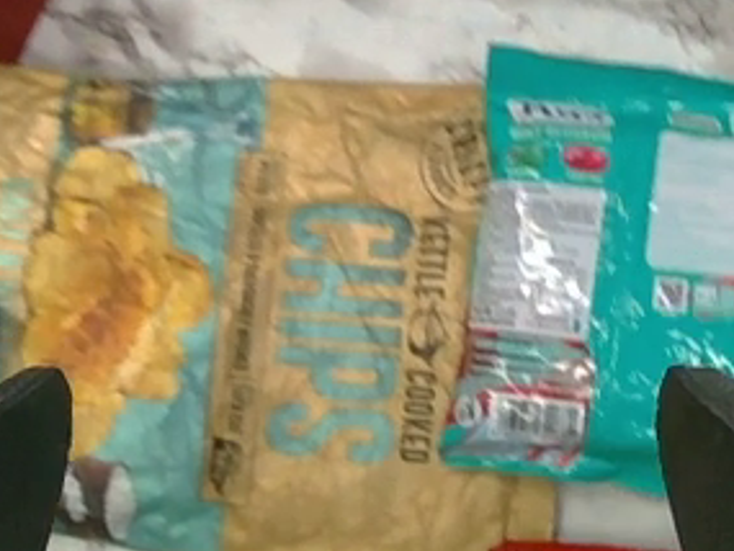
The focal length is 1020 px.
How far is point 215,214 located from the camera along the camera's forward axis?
17.39 inches

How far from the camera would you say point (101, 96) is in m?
0.442

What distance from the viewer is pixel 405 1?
1.526 ft

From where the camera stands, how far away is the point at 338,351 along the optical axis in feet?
1.428

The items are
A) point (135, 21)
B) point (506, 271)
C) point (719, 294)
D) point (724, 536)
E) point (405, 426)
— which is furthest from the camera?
point (135, 21)

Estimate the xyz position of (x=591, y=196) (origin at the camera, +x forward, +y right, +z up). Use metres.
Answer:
(0.395, 0.088, 0.031)

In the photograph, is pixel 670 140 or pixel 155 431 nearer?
pixel 670 140

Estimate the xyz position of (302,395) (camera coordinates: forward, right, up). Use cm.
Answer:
(43.4, -2.7, -5.1)

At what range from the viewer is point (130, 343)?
427 millimetres

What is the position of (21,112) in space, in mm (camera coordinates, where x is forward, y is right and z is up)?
(441, -148, 70)

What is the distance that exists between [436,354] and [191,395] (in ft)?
0.340

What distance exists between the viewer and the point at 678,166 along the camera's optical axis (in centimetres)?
39.0

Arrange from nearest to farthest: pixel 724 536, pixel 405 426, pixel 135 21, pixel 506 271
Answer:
pixel 724 536 < pixel 506 271 < pixel 405 426 < pixel 135 21

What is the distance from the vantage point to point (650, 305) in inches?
14.90

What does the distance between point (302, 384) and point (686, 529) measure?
308mm

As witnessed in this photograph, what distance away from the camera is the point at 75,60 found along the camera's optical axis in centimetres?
50.1

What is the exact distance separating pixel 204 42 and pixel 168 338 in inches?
5.88

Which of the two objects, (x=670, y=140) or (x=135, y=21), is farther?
(x=135, y=21)

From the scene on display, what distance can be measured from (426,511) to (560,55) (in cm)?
20.4

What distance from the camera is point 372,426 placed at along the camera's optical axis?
0.427 meters

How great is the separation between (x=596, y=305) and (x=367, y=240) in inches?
4.21

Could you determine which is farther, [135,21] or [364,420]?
[135,21]

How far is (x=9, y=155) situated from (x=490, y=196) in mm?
206
